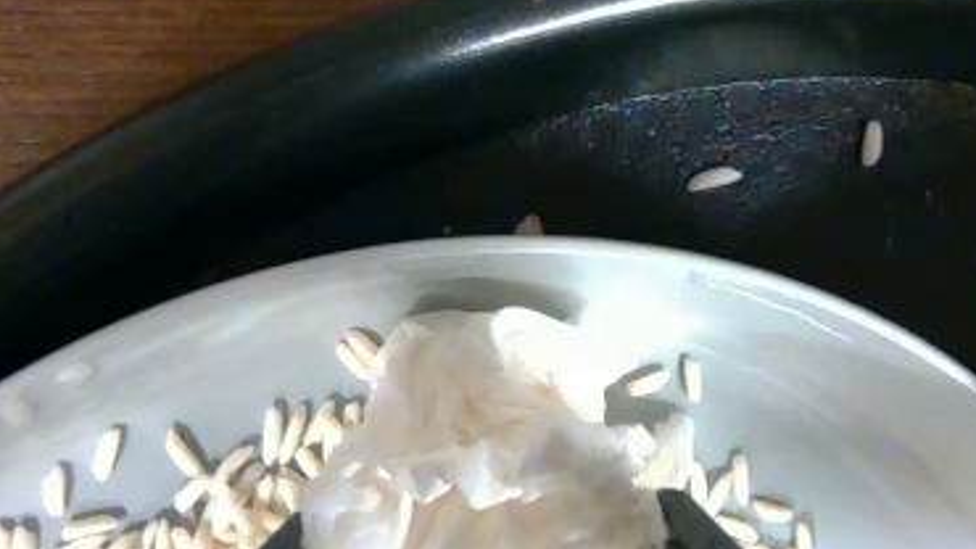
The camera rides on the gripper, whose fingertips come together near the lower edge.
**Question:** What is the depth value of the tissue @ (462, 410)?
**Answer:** about 8.8 cm

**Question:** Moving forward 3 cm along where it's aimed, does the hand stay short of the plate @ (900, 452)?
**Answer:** nope

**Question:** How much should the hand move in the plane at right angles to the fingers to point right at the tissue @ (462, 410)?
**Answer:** left: 0.4 cm / up: 1.7 cm

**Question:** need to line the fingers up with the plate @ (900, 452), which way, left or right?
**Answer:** right

